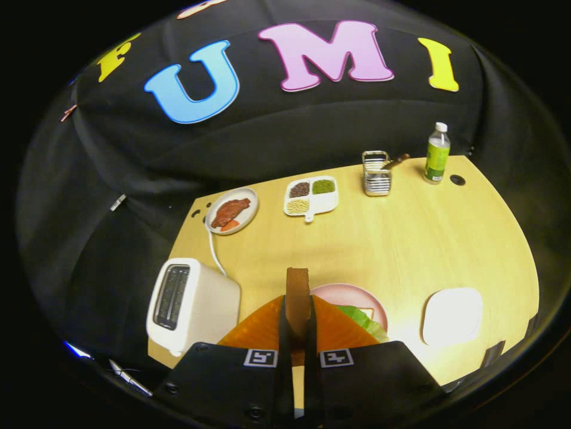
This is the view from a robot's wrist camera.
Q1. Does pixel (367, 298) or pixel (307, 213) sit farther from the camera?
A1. pixel (307, 213)

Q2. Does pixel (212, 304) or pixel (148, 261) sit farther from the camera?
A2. pixel (148, 261)

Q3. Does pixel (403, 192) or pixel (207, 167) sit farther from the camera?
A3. pixel (207, 167)

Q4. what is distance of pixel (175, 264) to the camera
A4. approximately 0.328 meters

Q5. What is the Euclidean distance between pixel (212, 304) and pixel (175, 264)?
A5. approximately 0.113 meters

